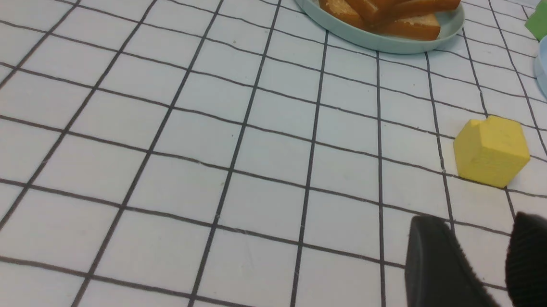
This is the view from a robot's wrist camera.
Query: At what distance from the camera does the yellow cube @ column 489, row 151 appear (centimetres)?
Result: 28.4 cm
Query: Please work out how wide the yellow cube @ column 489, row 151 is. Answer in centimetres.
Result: 5.2 cm
